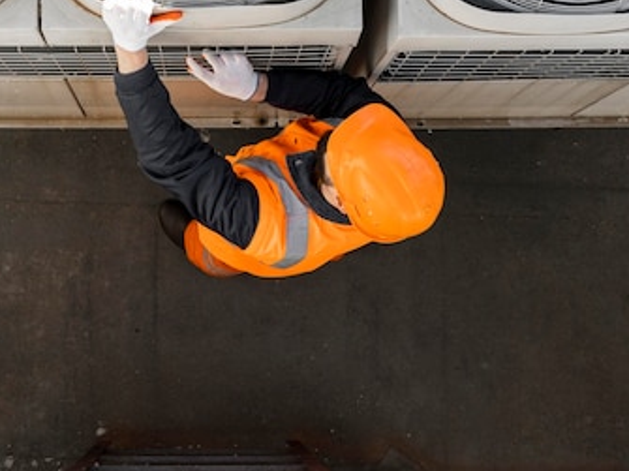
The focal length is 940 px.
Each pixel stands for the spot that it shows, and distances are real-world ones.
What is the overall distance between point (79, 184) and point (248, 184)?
4.74ft

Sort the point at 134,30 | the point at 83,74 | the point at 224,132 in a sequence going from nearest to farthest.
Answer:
the point at 134,30
the point at 83,74
the point at 224,132

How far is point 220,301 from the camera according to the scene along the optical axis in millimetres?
3708

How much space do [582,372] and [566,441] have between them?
0.28 m

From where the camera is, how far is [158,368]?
12.1 ft

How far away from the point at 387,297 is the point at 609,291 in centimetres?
89

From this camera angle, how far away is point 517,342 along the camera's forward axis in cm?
384

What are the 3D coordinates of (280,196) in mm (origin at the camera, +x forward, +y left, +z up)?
(2454, 89, 103)

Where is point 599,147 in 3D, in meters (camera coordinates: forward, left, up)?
(3.92, -1.14, 0.36)

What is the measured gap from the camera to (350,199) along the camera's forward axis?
7.30ft

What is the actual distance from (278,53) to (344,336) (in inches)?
61.0

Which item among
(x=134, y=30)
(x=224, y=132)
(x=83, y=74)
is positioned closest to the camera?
(x=134, y=30)

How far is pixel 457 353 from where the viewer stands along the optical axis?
3811mm

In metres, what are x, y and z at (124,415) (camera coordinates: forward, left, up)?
(3.66, 0.75, -0.71)

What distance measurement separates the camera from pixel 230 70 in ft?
8.02

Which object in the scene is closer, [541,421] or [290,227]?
[290,227]

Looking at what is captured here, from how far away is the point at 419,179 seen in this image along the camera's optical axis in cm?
220

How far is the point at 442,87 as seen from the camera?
2.93 meters

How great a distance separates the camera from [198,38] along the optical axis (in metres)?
2.37

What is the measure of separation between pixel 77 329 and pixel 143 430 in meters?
0.48

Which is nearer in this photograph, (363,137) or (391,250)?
(363,137)

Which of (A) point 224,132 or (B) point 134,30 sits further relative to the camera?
(A) point 224,132

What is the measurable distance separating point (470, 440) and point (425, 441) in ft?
0.59
